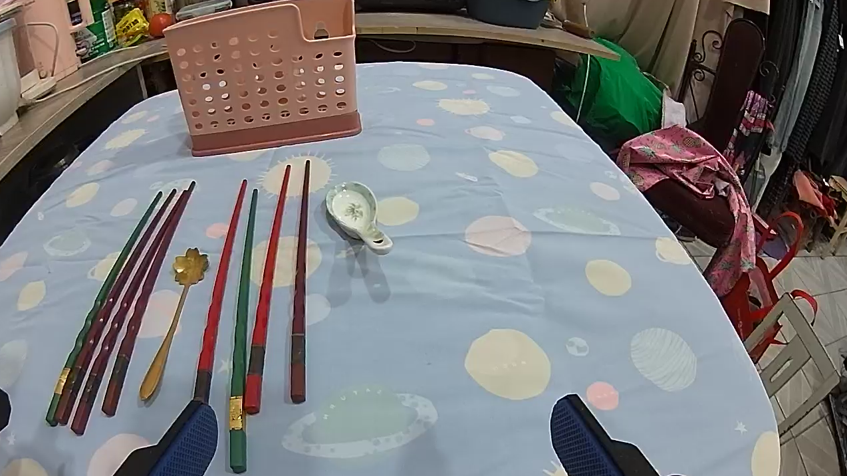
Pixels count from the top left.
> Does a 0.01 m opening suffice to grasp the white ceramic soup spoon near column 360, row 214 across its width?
Nope.
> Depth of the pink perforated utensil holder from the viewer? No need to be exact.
0.34 m.
